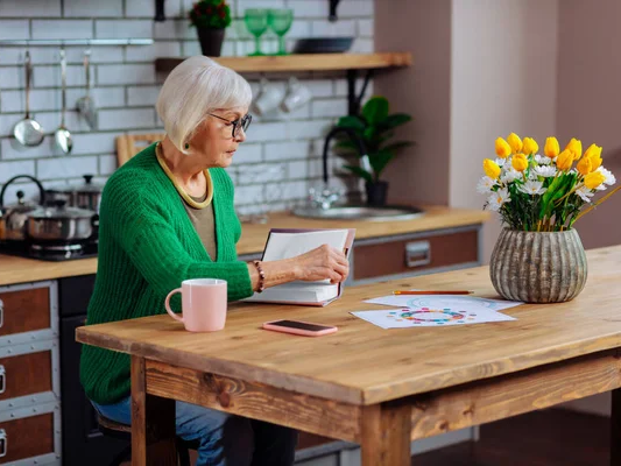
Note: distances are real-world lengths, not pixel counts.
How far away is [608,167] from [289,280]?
11.5 ft

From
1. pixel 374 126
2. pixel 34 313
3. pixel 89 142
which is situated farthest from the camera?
pixel 374 126

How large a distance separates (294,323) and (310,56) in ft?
10.2

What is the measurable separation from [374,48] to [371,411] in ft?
15.0

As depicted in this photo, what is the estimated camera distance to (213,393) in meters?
3.35

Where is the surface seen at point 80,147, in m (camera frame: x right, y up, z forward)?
(-0.84, 0.31, 5.99)

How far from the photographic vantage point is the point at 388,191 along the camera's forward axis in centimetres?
747

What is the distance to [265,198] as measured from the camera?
22.1 ft

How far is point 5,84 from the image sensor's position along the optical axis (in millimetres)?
5684

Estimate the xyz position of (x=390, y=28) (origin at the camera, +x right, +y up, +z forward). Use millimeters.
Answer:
(358, 911, 7296)

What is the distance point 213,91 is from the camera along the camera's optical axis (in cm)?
422

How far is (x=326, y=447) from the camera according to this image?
19.9 feet

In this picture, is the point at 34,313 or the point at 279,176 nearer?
the point at 34,313

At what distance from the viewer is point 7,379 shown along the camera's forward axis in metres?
4.93

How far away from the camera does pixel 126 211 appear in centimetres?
397

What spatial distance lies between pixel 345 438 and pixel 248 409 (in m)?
0.30

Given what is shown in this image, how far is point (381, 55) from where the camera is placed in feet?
22.7

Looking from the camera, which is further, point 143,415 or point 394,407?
point 143,415

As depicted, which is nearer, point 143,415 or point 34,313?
point 143,415

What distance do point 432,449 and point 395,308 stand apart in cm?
299

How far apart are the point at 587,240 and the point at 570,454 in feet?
4.02

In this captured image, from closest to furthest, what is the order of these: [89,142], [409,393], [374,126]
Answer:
[409,393]
[89,142]
[374,126]

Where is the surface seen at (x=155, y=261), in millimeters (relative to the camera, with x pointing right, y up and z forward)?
(-365, -67, 3857)
